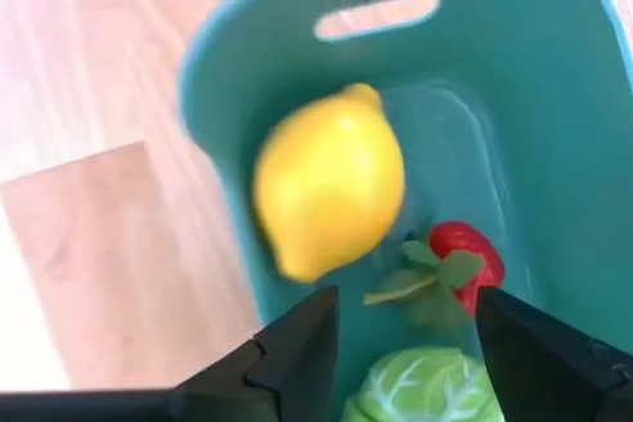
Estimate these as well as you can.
(1) If the arm swaps the places of the teal tupperware located at (503, 77) and the yellow lemon located at (328, 185), which way does the teal tupperware located at (503, 77) travel in the image, left or right?
Solution: left
(2) From the viewpoint of someone facing the lens, which side is the yellow lemon located at (328, 185) on when compared to the red strawberry located at (454, 236), left or right?
Solution: right
(3) To centre the red strawberry located at (454, 236) in the photo, should the camera be panned left or right?
Solution: right
